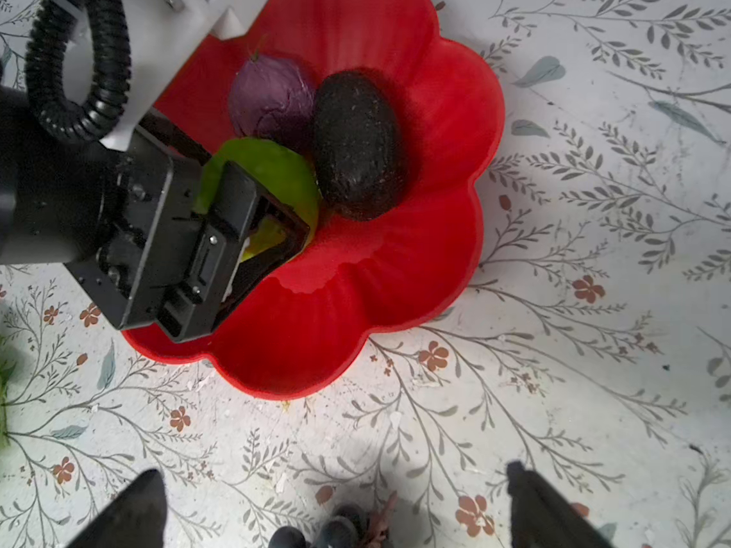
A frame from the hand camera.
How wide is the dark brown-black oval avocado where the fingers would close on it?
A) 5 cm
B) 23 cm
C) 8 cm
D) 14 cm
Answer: A) 5 cm
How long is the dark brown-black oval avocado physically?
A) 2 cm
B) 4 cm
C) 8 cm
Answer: C) 8 cm
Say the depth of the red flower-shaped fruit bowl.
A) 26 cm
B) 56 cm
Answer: A) 26 cm
